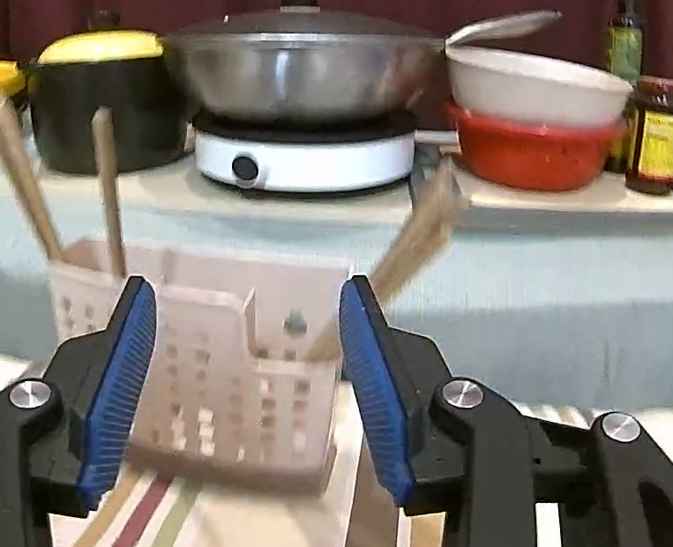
Of the surface at (x=27, y=441) and the surface at (x=387, y=33), the one farther from the camera is the surface at (x=387, y=33).
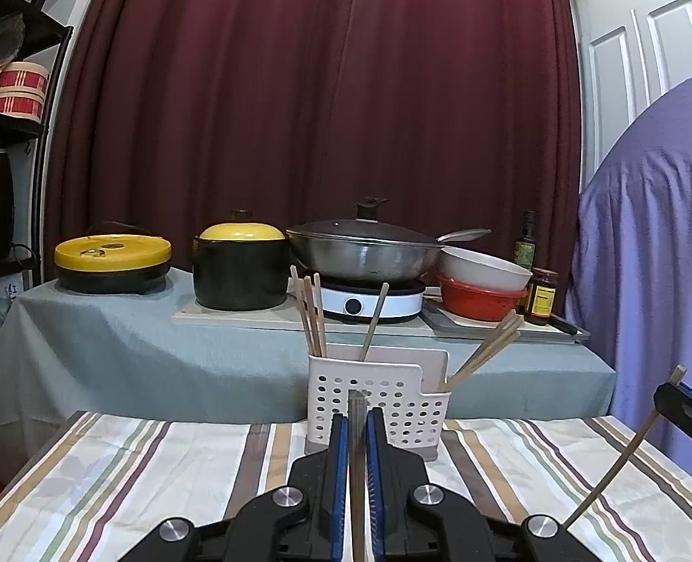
Of the surface at (x=450, y=284) and the surface at (x=330, y=496), the one farther from the camera is the surface at (x=450, y=284).
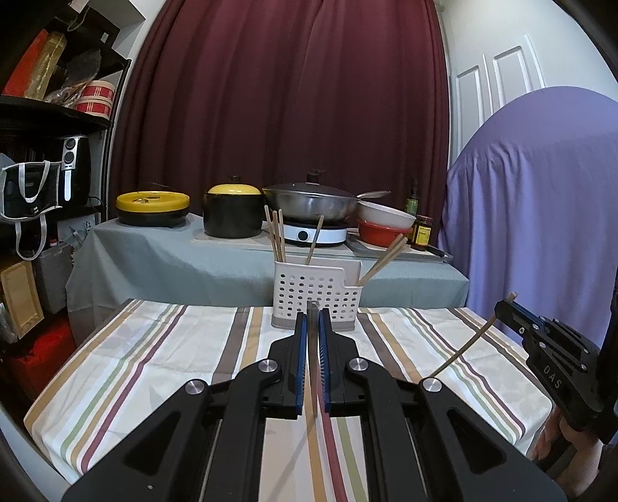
Of the surface at (x=374, y=240) and the surface at (x=353, y=284), the one farther from the camera is the surface at (x=374, y=240).
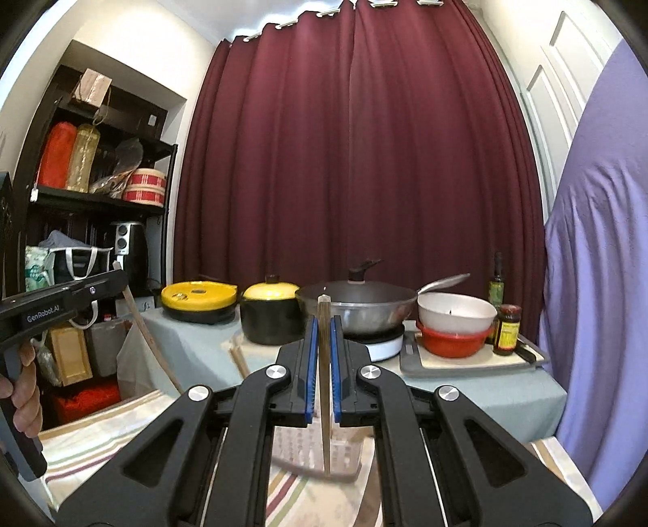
Of the surface at (x=419, y=286) and the surface at (x=288, y=300), the one farther from the camera is the surface at (x=419, y=286).
